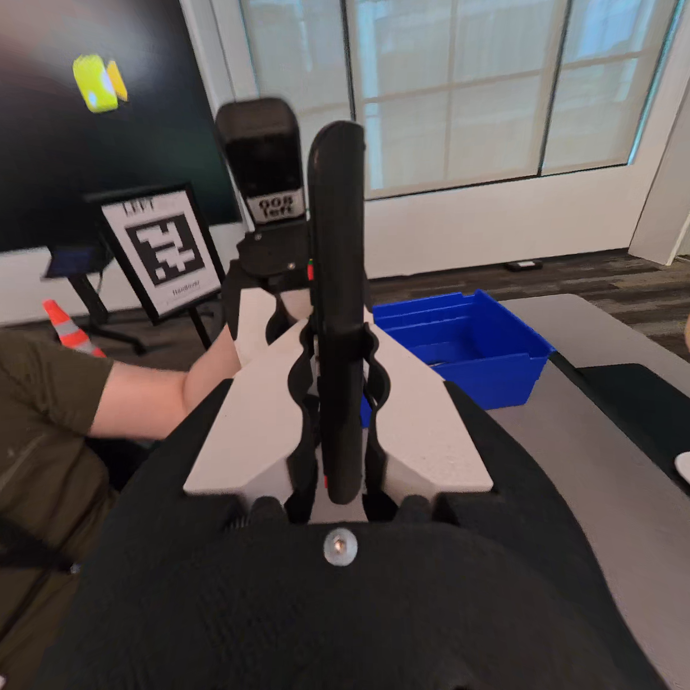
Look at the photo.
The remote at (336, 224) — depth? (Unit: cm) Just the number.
9.6
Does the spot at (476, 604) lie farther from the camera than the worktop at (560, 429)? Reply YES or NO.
NO
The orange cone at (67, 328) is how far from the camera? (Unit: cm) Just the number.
141.1
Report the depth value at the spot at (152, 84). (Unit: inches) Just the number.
41.9
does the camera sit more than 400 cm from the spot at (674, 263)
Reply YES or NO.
NO
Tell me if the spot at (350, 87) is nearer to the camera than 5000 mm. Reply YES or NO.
YES
